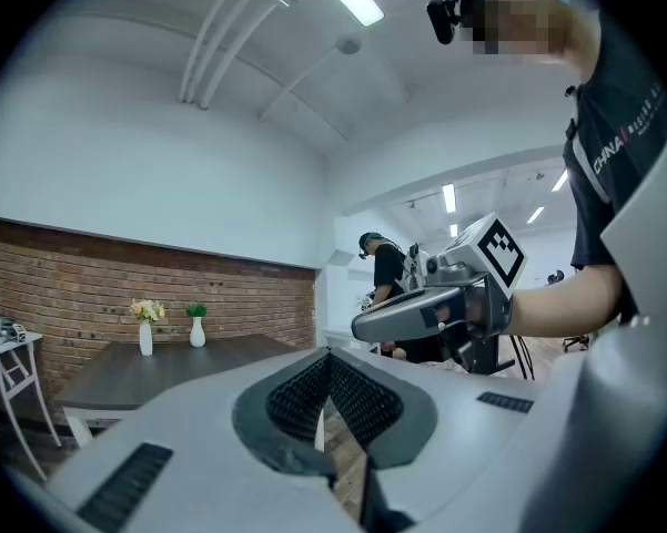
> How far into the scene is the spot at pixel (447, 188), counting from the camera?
2.59 m
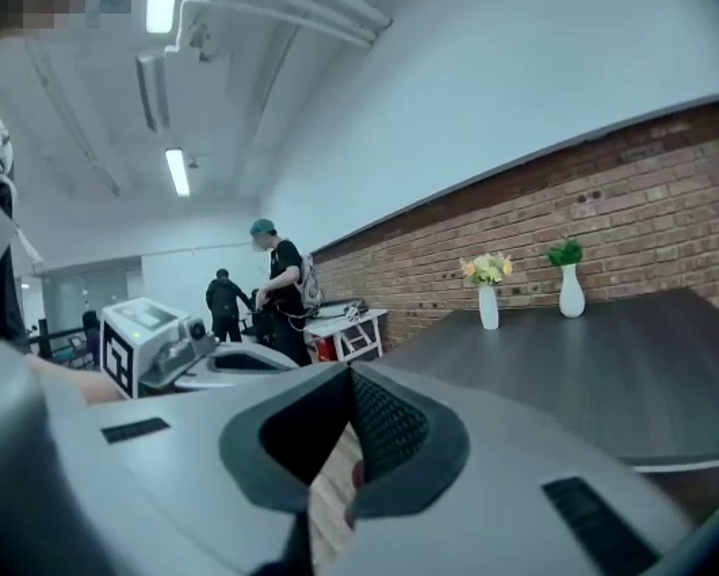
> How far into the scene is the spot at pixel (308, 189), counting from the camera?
2.10 m
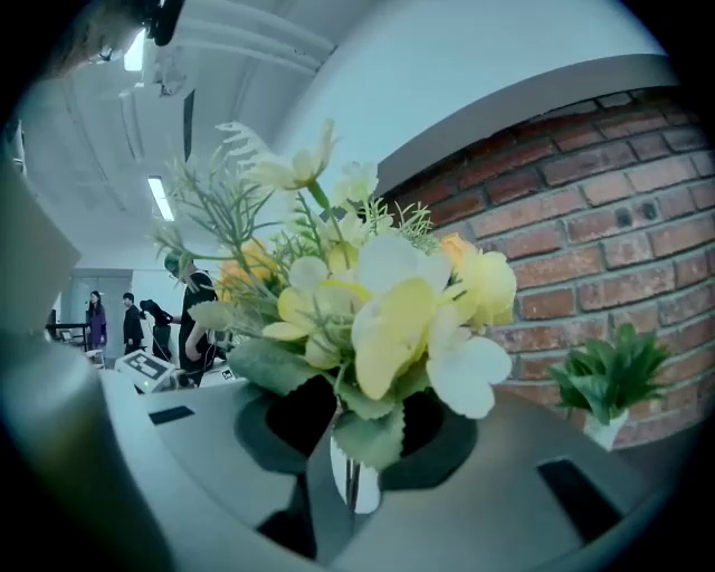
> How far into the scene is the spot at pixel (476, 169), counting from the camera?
0.28 m
